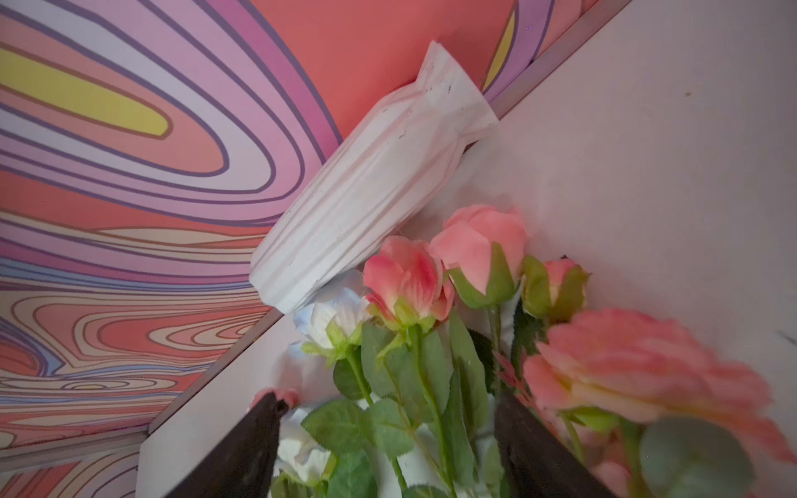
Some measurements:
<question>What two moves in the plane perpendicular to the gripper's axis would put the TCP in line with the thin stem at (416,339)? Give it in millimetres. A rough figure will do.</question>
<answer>Right by 20 millimeters, then down by 48 millimeters.</answer>
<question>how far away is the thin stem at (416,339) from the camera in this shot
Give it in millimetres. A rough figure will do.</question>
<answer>Approximately 189 millimeters.</answer>
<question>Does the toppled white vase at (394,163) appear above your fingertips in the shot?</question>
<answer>Yes.</answer>
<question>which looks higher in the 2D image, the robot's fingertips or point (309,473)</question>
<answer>The robot's fingertips.</answer>
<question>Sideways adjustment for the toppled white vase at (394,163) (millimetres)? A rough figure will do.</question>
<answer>Right by 5 millimeters.</answer>
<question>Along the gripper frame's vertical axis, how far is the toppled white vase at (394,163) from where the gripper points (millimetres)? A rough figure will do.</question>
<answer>Up by 50 millimeters.</answer>
